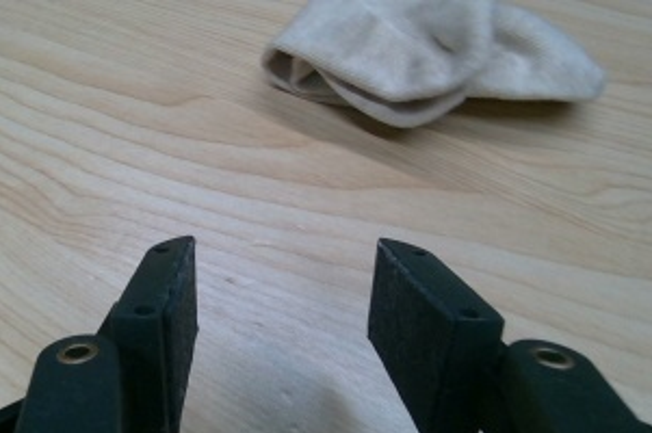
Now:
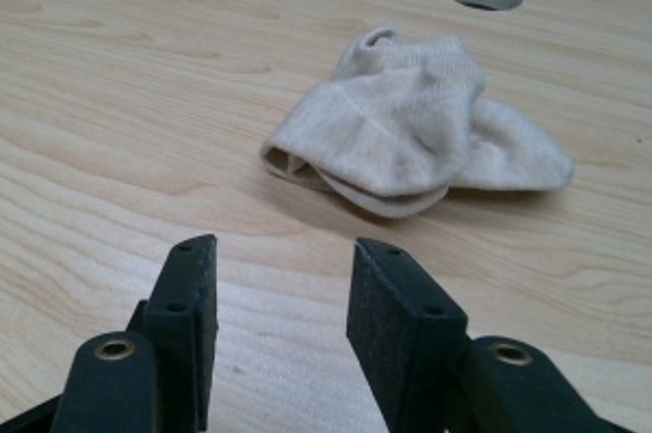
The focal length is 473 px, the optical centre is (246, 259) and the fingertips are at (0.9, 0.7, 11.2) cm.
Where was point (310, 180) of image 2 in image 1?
[316, 91]
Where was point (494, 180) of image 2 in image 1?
[517, 89]
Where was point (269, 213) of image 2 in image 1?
[270, 125]
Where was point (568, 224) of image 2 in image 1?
[594, 142]
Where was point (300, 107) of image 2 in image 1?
[306, 9]
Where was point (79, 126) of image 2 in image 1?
[67, 37]
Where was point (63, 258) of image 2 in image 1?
[47, 167]
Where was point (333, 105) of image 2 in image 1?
[343, 5]
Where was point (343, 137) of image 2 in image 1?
[353, 37]
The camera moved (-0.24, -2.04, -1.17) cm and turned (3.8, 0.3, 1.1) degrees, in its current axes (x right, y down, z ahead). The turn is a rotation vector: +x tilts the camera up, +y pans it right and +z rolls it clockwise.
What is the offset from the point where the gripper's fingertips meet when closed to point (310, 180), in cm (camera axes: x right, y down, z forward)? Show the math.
In image 1: (316, 91)
Lens distortion: small
With the camera's turn undone = (316, 91) rotated by (-3.8, -0.3, -1.1) degrees = (309, 124)
Parallax in y = 124 − 180 = -56 px
Pixels from centre = 124 − 259 = -135 px
Depth = (focal length × move down − pixels from centre × move ahead) / parallax = (473 × (-2.04) − (-135) × (-1.17)) / (-56) = (-964.92 − 157.95) / (-56) = -1122.87 / (-56) = 20.1 cm
Right of the camera = (x − centre x) × depth / focal length = (310 − 246) × 20.1 / 473 = 2.7 cm
Down from the camera = (y − centre y) × depth / focal length = (180 − 259) × 20.1 / 473 = -3.4 cm
Offset = (right, down, depth) − fingertips = (2.7, -3.4, 20.1) − (0.9, 0.7, 11.2) = (1.8, -4.1, 8.9) cm
Between the fingers? no
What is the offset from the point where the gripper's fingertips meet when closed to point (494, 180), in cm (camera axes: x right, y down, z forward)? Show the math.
In image 1: (517, 89)
Lens distortion: small
With the camera's turn undone = (517, 89) rotated by (-3.8, -0.3, -1.1) degrees = (505, 119)
Parallax in y = 119 − 180 = -61 px
Pixels from centre = 119 − 259 = -140 px
Depth = (focal length × move down − pixels from centre × move ahead) / parallax = (473 × (-2.04) − (-140) × (-1.17)) / (-61) = (-964.92 − 163.8) / (-61) = -1128.72 / (-61) = 18.5 cm
Right of the camera = (x − centre x) × depth / focal length = (494 − 246) × 18.5 / 473 = 9.7 cm
Down from the camera = (y − centre y) × depth / focal length = (180 − 259) × 18.5 / 473 = -3.1 cm
Offset = (right, down, depth) − fingertips = (9.7, -3.1, 18.5) − (0.9, 0.7, 11.2) = (8.8, -3.8, 7.3) cm
Between the fingers? no
